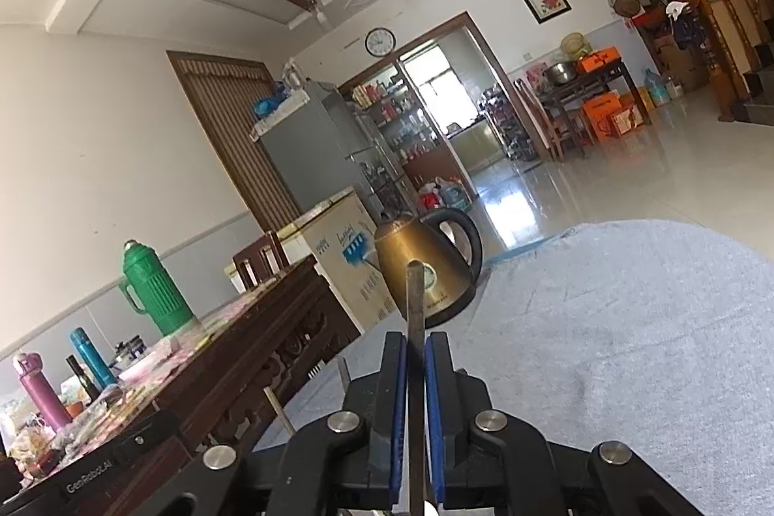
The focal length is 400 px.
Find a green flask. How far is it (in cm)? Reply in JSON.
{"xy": [151, 282], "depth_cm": 102.4}
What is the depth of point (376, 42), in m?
4.50
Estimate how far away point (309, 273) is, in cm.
114.7
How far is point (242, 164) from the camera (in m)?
2.89
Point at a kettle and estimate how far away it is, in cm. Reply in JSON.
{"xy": [409, 238], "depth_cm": 76.2}
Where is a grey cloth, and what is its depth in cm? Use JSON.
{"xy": [662, 338], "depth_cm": 38.3}
